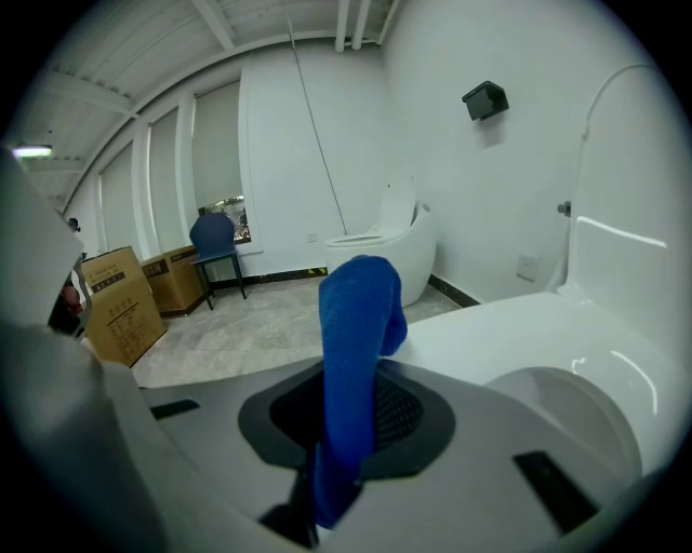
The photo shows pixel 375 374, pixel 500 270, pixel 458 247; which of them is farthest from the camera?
pixel 458 247

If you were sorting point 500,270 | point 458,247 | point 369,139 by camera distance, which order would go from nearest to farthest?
point 500,270 → point 458,247 → point 369,139

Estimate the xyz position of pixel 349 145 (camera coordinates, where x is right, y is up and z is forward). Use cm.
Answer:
(-0.4, 123.1, 126.1)

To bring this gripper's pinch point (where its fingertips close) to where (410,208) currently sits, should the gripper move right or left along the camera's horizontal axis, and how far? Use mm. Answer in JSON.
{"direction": "right", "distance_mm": 316}

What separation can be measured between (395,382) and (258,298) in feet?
4.676

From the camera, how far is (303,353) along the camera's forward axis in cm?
67.9

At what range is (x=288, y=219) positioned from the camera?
146.4 cm

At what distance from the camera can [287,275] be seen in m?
1.611

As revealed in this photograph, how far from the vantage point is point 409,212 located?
78.2cm

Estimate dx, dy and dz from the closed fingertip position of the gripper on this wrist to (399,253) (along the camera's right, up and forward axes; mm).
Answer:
(250, 176, 673)

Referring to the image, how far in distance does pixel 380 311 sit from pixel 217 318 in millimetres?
1375

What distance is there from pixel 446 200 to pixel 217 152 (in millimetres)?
2205

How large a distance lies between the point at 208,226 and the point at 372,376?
6.157 feet

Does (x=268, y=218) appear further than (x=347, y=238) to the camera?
Yes

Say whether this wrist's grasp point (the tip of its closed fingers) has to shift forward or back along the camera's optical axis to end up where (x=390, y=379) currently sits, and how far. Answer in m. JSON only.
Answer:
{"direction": "back", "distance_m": 0.031}

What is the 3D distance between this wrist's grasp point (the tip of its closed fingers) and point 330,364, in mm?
27

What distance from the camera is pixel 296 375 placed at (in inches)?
2.89

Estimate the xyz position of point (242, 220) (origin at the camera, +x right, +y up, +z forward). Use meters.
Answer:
(-1.114, 0.596, 1.461)

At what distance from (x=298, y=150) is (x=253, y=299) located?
1405 millimetres

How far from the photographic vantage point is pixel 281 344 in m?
0.744

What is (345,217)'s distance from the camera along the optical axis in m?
1.502

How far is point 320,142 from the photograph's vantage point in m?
1.235

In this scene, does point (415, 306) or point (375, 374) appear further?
point (415, 306)

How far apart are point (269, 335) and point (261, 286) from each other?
867 mm

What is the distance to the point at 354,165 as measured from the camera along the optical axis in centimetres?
133.4

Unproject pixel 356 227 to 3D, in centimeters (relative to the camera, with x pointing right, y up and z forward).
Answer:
(5.9, 49.4, 153.8)

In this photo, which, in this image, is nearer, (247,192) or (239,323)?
(239,323)
